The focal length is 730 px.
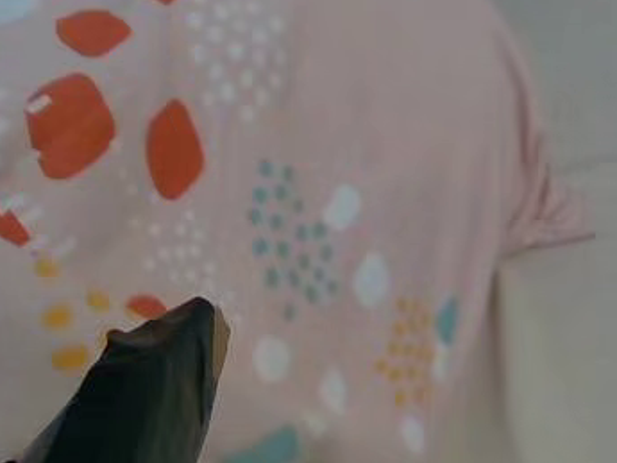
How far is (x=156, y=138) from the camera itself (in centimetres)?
24.2

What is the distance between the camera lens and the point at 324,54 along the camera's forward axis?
0.323 meters

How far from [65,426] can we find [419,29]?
14.07 inches

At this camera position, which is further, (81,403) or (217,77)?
(217,77)

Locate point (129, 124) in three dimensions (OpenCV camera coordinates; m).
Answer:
(-0.056, -0.034, 0.234)

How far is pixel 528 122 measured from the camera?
0.466 metres

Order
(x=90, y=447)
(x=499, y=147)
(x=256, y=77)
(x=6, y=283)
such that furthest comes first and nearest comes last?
(x=499, y=147), (x=256, y=77), (x=6, y=283), (x=90, y=447)

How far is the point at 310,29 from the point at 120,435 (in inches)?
10.67

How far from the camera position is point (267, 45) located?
11.60 inches

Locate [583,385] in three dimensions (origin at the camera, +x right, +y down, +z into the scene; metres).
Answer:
(0.160, 0.089, 0.403)

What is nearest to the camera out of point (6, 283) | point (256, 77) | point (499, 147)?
point (6, 283)

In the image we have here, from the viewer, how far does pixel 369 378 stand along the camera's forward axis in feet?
1.003

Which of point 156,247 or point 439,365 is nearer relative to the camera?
point 156,247

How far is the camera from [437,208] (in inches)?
14.34

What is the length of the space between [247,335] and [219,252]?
30 millimetres

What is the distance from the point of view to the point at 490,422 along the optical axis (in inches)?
15.38

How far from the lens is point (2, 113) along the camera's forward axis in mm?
202

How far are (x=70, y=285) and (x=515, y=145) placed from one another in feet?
1.086

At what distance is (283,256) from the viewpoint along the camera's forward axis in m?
0.274

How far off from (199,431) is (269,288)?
165mm

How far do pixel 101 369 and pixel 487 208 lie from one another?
35.5 centimetres

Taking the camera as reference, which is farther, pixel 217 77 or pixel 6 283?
pixel 217 77

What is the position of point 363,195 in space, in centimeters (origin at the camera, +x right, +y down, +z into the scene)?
(2.5, -1.6, 31.9)
